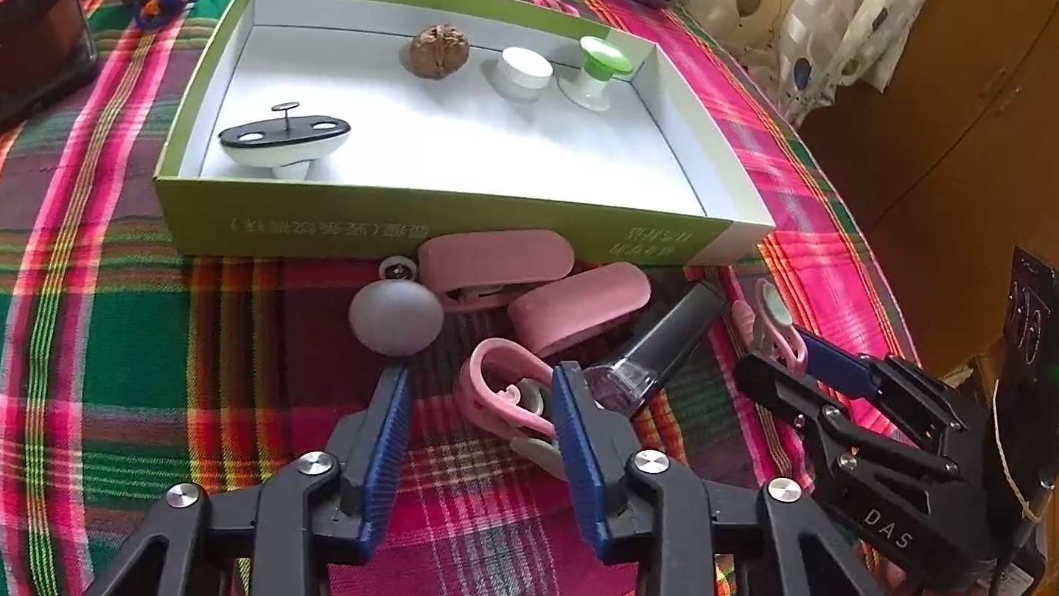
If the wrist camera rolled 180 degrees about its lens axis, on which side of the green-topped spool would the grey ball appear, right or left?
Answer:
right
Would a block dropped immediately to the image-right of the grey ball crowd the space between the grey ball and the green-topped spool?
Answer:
yes
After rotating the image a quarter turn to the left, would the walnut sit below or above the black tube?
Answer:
below
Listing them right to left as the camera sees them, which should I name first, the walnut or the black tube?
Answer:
the black tube
